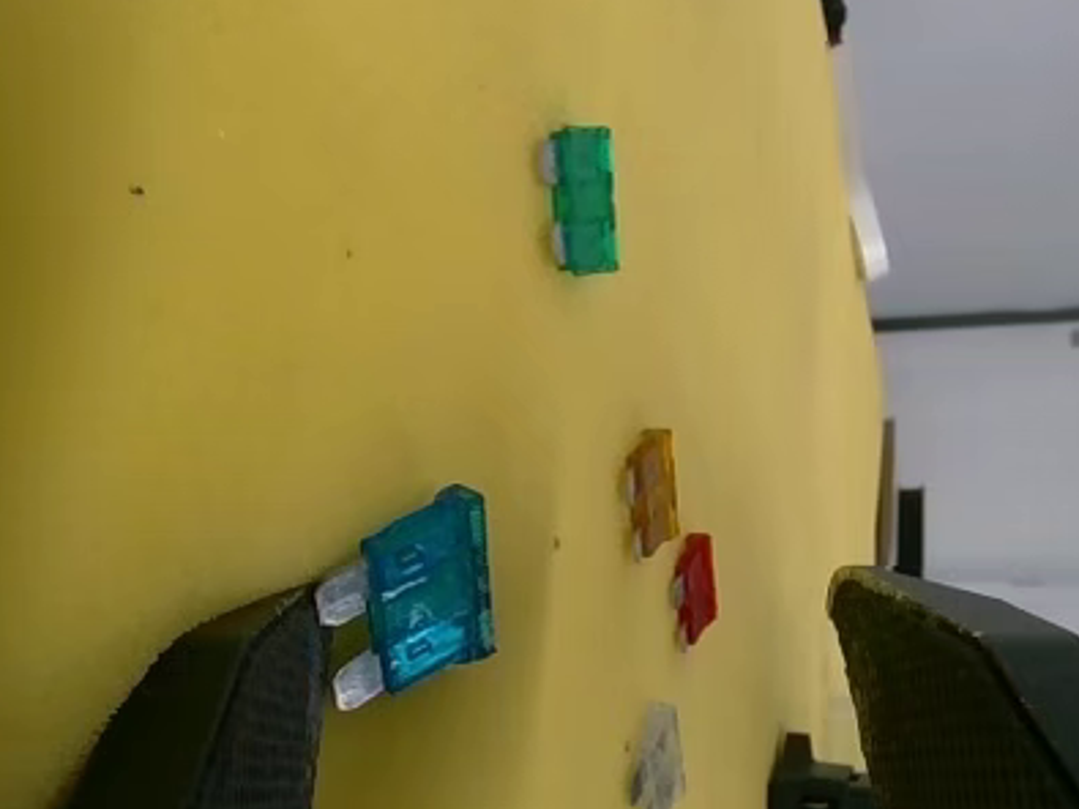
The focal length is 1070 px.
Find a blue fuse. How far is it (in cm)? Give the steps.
Position in the image: (427, 586)
Endpoints: (381, 531), (436, 668)
Apparent span = √((436 - 381)² + (668 - 531)²) = 148 px
Physical span ≈ 1.4 cm
Depth = focal length × physical span / apparent span = 1070 × 1.4 / 148 = 10.1 cm
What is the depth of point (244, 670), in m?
0.07
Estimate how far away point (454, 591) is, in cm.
10.1
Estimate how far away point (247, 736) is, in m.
0.07
